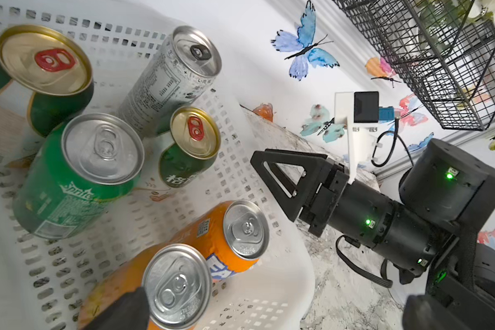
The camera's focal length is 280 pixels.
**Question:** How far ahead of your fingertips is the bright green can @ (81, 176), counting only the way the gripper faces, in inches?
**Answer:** 3.7 inches

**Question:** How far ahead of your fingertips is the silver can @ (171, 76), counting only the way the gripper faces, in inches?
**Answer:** 7.7 inches

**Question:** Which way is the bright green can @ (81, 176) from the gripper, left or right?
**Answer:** Left

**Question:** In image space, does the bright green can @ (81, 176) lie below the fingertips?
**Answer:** No

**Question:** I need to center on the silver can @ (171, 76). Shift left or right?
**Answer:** Left

